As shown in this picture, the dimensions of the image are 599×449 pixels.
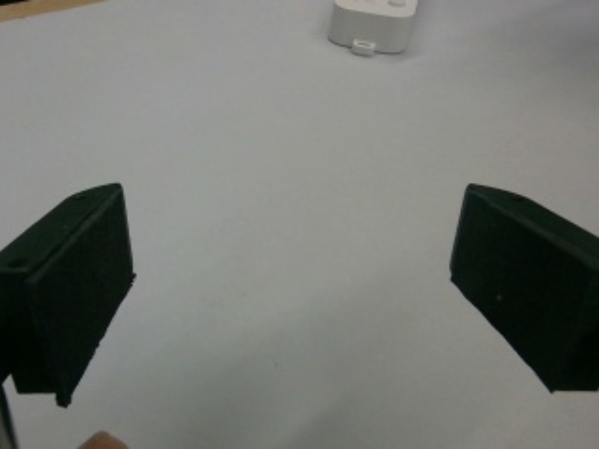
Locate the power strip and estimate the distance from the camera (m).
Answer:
(373, 21), 0.343 m

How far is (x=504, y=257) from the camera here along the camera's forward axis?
0.293 ft

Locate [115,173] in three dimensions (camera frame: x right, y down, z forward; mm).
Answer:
(-111, -31, 235)

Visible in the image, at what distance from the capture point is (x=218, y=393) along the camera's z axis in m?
0.156

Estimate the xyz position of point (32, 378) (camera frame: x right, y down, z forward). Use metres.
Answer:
(-0.047, 0.027, 0.067)

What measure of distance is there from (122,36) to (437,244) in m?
0.323

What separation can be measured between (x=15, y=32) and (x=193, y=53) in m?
0.169

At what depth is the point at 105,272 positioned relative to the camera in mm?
84

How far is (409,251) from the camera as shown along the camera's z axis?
0.699 ft

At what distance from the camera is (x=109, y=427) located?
14.3 centimetres

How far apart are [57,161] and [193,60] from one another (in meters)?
0.149

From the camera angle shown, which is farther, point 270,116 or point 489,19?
point 489,19

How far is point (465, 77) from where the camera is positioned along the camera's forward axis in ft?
1.124

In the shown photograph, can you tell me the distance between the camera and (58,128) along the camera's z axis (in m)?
0.260

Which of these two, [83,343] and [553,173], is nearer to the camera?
[83,343]

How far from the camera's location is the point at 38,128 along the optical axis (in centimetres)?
25.8

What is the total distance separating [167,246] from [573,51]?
40.1 centimetres

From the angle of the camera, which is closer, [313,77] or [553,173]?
[553,173]
